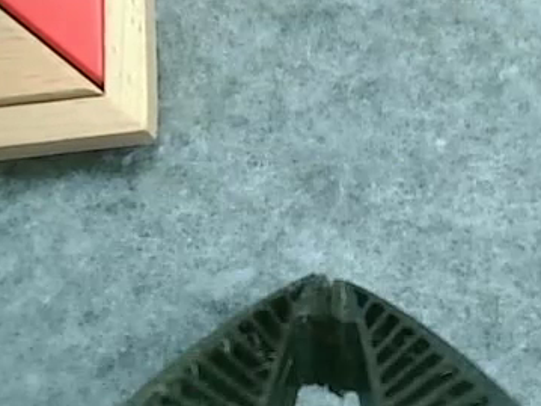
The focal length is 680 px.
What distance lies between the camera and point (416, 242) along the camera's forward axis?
15.0 centimetres

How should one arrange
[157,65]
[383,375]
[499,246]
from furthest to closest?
[157,65]
[499,246]
[383,375]

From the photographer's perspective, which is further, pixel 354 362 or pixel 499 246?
pixel 499 246

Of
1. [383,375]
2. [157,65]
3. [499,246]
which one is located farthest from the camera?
[157,65]

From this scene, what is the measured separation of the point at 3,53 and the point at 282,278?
8.2cm

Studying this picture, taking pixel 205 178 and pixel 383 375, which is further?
pixel 205 178

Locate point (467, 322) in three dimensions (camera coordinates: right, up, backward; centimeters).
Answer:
(4.3, -2.6, -14.4)

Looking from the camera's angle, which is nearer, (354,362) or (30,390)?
(354,362)

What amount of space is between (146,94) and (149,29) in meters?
0.018

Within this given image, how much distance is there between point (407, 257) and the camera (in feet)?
0.491

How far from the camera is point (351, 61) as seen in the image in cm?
16.2

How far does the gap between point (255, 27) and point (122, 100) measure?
0.036 m

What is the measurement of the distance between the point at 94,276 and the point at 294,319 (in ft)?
0.198

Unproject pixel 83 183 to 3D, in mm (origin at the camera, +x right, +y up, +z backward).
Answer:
(-42, 5, -164)

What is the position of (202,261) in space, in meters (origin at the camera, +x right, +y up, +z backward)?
(-0.015, -0.013, -0.156)

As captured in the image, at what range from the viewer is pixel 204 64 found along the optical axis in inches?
6.59

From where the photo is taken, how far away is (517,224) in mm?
148

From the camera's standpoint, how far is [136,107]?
6.21 inches

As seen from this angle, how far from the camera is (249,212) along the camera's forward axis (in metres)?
0.157

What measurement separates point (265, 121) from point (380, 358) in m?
0.073

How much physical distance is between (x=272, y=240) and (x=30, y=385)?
0.189ft

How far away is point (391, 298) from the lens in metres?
0.148

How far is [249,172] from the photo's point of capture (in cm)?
15.9
